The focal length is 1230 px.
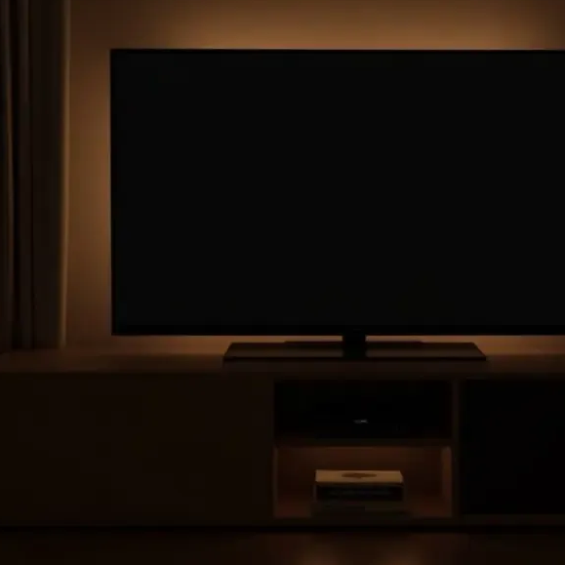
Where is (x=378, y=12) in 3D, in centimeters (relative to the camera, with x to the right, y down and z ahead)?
(33, -94, 425)

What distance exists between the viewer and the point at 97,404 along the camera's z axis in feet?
12.5

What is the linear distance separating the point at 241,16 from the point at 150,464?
5.16 feet

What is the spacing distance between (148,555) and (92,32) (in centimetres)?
182

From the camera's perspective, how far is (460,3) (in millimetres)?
4236

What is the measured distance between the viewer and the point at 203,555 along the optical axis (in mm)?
3618

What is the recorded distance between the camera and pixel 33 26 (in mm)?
4182

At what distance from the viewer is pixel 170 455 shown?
3.82 meters

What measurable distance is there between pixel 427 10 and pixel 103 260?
1432 millimetres

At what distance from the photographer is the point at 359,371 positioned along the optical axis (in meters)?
3.82

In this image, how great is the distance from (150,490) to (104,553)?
264 mm

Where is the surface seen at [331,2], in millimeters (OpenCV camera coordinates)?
(169, -977, 4253)

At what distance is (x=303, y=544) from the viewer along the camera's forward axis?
373cm

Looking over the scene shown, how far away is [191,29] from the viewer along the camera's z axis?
4285mm

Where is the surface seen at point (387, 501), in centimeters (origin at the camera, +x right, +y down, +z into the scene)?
(33, 68, 384)

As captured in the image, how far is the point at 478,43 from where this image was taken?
13.9 ft

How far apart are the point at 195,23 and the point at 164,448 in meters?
1.48

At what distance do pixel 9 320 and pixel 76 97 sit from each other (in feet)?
2.65
